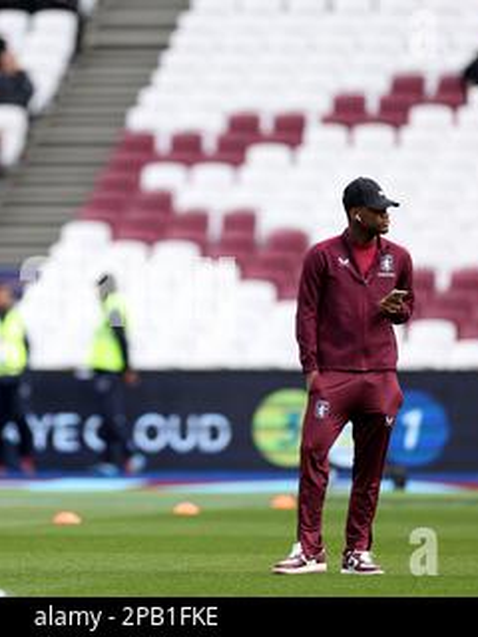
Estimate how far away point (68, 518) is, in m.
21.500
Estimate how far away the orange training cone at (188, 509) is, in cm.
2271.9
